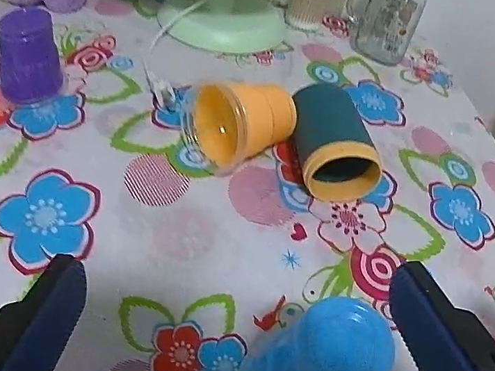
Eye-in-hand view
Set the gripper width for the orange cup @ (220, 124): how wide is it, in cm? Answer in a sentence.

I'd say 6.5 cm.

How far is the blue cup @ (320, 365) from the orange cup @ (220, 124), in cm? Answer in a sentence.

It's about 24.2 cm.

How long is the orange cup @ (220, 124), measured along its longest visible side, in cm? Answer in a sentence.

I make the orange cup @ (220, 124) about 9.4 cm.

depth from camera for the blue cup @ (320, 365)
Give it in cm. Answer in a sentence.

That's 17.1 cm.

